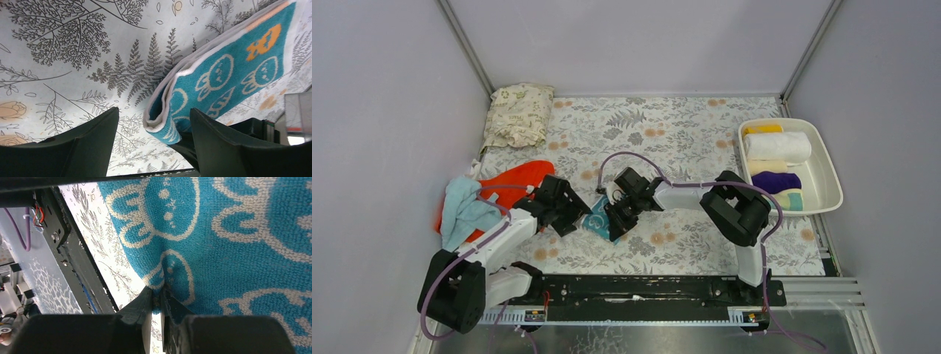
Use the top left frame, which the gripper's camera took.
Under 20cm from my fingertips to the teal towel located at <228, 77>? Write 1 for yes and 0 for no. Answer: 1
